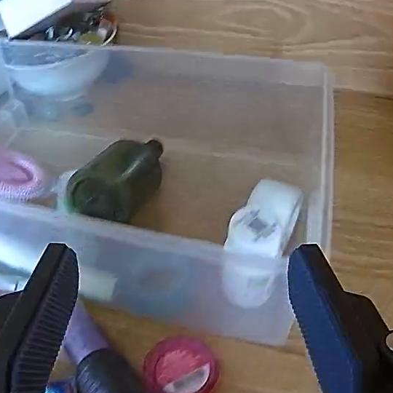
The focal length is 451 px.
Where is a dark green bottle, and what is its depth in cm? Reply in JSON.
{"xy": [116, 181], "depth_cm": 24.1}
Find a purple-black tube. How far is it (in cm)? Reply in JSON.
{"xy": [113, 389], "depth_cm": 16.7}
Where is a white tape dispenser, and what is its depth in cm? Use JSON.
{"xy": [260, 225], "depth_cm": 20.2}
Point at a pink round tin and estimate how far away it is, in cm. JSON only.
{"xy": [182, 372], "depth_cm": 18.6}
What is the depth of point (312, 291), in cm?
9.3
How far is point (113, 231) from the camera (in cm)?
17.7
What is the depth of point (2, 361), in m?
0.07
